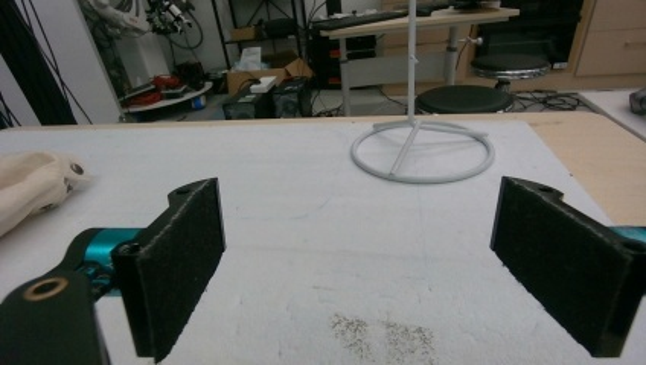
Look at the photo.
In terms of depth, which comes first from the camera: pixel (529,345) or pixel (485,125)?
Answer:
pixel (529,345)
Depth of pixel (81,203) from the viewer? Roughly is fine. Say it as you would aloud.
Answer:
twelve inches
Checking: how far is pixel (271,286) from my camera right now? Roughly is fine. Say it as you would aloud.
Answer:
eight inches
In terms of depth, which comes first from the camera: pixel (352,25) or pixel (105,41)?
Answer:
pixel (352,25)
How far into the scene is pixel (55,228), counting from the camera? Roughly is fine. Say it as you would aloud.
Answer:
eleven inches
